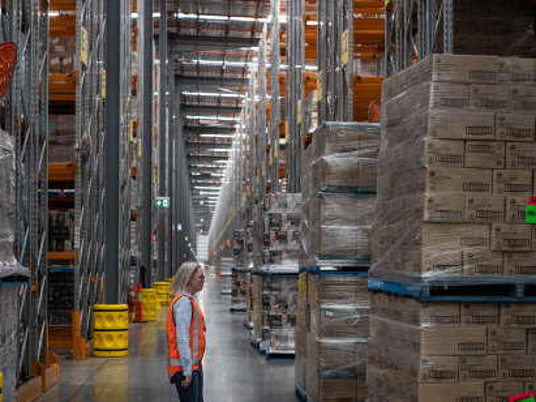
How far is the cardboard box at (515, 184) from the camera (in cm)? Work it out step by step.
Opposite edges: (492, 182), (532, 183)
Real size ≈ 24.2 cm
Apparent size = √((532 − 492)² + (183 − 182)²) = 40 px
Focal length ≈ 680 px
Depth = focal length × real size / apparent size = 680 × 24.2 / 40 = 411.4 cm
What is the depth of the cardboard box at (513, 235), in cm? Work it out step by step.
Opposite edges: (490, 237), (531, 237)
Real size ≈ 24.8 cm
Apparent size = 531 − 490 = 41 px
Depth = focal length × real size / apparent size = 680 × 24.8 / 41 = 411.3 cm
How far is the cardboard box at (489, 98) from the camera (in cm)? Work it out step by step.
Opposite edges: (469, 98), (509, 98)
Real size ≈ 23.7 cm
Apparent size = 509 − 469 = 40 px
Depth = focal length × real size / apparent size = 680 × 23.7 / 40 = 402.9 cm
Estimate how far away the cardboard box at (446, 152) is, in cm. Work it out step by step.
Opposite edges: (423, 152), (464, 152)
Real size ≈ 24.4 cm
Apparent size = 464 − 423 = 41 px
Depth = focal length × real size / apparent size = 680 × 24.4 / 41 = 404.7 cm
